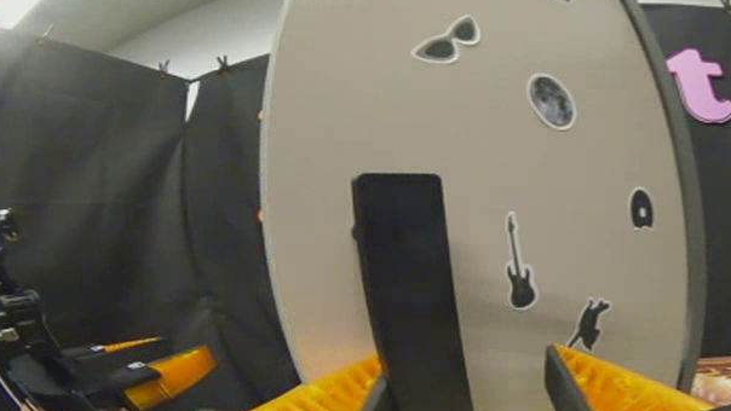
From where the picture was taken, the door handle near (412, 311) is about 12.7 centimetres away.
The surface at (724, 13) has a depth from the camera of 65.0 centimetres.
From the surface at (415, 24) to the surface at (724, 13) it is 128.6 centimetres.
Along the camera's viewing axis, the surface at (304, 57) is 15.1 centimetres out.
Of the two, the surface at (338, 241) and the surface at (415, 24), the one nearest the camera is the surface at (338, 241).
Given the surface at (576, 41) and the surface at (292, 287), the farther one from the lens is the surface at (576, 41).
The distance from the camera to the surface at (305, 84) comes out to 15.0 centimetres.
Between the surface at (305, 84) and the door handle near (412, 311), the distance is 10.7 centimetres.
